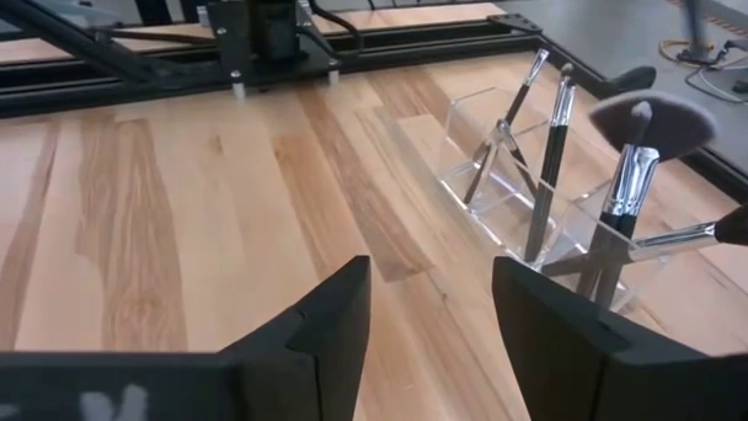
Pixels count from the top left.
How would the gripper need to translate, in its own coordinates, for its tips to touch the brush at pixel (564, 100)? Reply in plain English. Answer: The arm brings its fingertips to the brush at pixel (564, 100) by translating the gripper 4.5 inches right, 0.8 inches up and 8.2 inches forward.
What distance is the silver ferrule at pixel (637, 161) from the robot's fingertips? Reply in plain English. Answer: Distance from the fingertips to the silver ferrule at pixel (637, 161): 8.1 inches.
